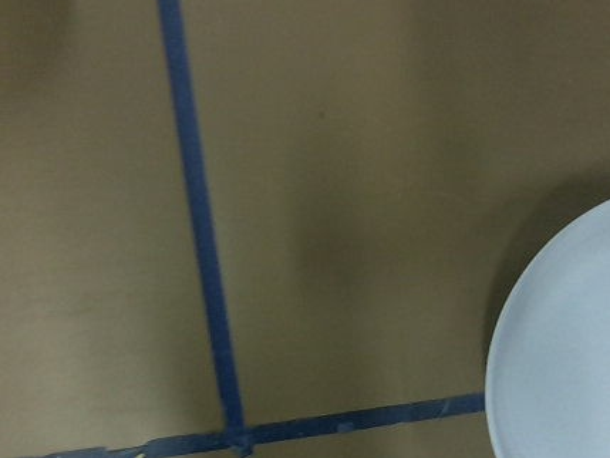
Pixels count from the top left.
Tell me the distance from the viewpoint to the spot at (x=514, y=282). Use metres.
0.331

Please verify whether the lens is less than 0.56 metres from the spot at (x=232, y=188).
Yep.

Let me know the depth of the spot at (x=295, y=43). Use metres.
0.319

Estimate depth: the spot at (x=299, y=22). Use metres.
0.319

